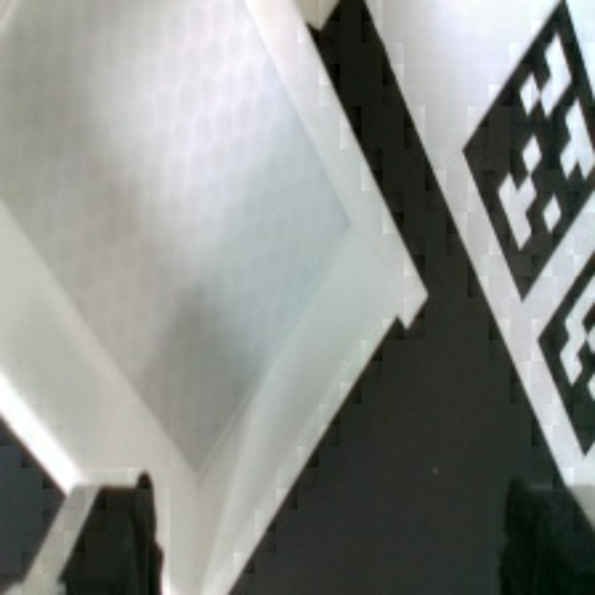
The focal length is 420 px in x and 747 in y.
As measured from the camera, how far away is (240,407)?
15.4 centimetres

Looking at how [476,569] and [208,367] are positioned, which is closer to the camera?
[208,367]

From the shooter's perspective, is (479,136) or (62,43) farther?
(479,136)

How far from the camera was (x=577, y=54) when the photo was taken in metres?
0.16

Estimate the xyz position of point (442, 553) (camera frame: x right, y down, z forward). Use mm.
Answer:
(63, 66, 188)

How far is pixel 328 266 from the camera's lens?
153 mm

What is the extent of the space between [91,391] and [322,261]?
79 millimetres

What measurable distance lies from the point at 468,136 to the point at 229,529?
0.12 meters

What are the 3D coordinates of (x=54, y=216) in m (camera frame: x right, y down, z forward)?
(-0.077, -0.013, 0.131)

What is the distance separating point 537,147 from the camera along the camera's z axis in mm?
164

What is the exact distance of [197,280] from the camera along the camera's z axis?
0.472 ft

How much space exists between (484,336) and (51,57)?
0.540ft

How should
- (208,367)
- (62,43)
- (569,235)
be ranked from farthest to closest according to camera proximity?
(569,235) → (208,367) → (62,43)

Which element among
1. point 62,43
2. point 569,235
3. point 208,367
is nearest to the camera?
point 62,43

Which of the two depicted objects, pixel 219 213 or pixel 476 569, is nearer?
pixel 219 213

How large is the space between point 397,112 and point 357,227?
1.13 inches

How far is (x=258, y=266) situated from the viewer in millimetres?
148

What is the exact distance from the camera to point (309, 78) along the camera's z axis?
10.1cm

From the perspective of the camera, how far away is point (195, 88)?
134 millimetres

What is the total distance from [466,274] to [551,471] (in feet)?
0.25

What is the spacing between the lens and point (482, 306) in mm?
171

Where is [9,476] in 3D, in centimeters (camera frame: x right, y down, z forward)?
(-9.9, 3.5, 14.2)
